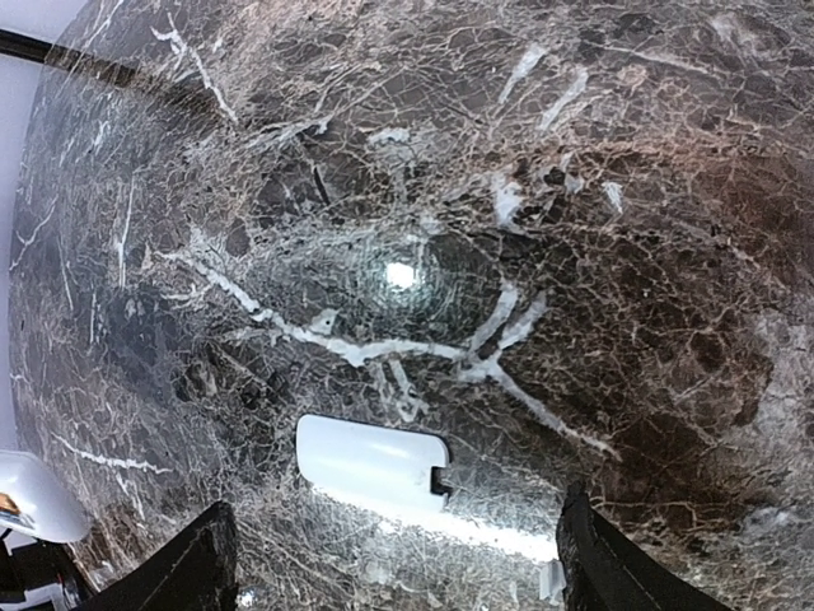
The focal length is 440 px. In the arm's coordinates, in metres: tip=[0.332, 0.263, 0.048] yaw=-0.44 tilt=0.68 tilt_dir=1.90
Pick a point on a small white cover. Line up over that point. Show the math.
Small white cover: at (377, 463)
Spot straight below the gripper: (457, 477)
Offset right in the image ≈ -0.028 m
Offset up in the image ≈ 0.000 m
Image right, in the arm's axes = (cos(yaw), sin(yaw)) = (cos(-0.44), sin(-0.44)) = (0.905, -0.426)
Image up, in the arm's axes = (-sin(yaw), cos(yaw)) = (0.426, 0.905)
Move = offset right · image right + offset up · image up = -0.028 · (0.905, -0.426) + 0.000 · (0.426, 0.905) = (-0.025, 0.012) m
Goal = tip + move = (0.332, 0.263) + (-0.025, 0.012) = (0.307, 0.275) m
Length of the move = √((-0.025)² + 0.012²) = 0.028 m
Already lined up (within 0.02 m)? 0.028 ≥ 0.02, so no
